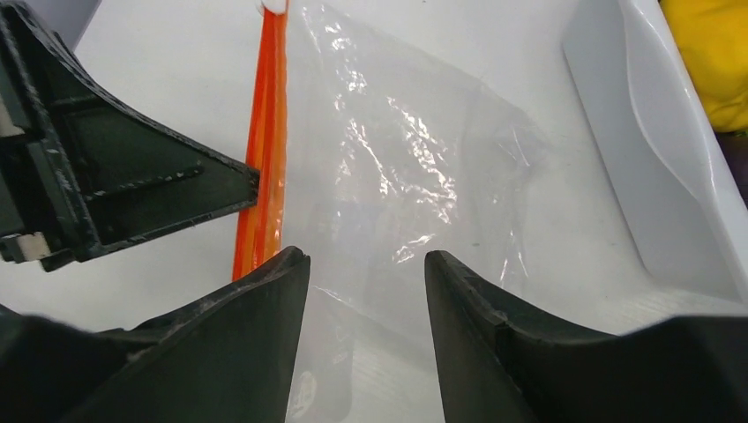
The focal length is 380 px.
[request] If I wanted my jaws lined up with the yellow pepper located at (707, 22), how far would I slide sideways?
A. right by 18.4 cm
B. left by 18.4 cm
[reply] A.
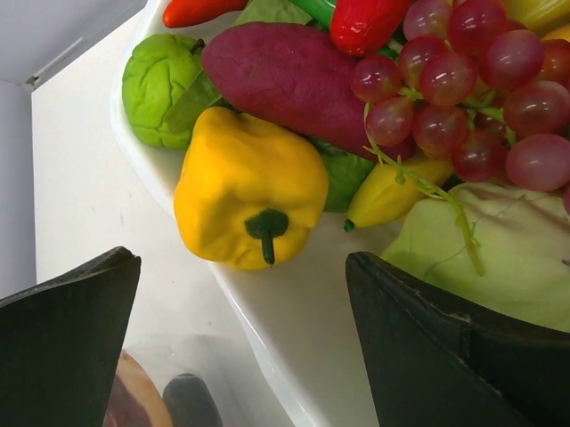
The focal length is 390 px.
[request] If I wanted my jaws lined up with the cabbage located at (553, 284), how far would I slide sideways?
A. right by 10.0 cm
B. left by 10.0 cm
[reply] A.
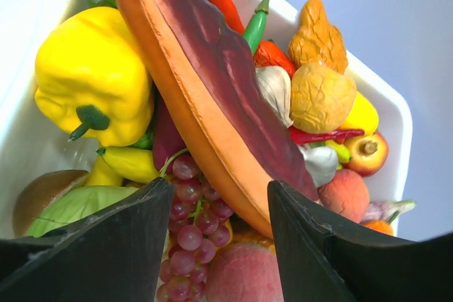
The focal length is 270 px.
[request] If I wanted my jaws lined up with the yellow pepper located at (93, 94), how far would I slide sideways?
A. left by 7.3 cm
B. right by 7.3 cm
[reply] A.
